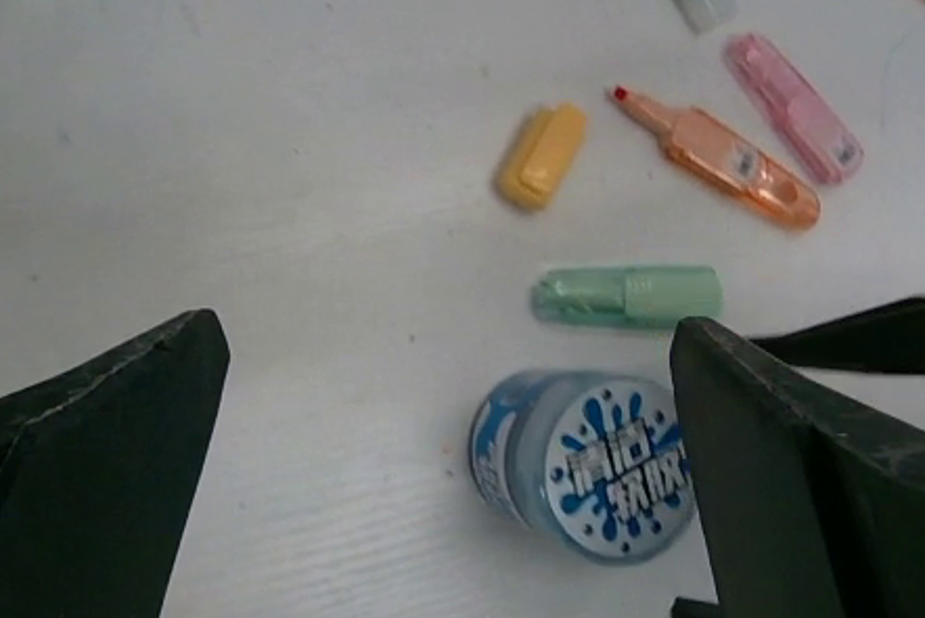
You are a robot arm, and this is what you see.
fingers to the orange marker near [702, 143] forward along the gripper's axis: 0.186m
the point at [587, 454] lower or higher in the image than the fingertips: Lower
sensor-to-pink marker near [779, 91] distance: 0.387m
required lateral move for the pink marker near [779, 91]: Right
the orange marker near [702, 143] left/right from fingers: Right by 0.106m
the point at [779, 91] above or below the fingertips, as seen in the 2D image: Above
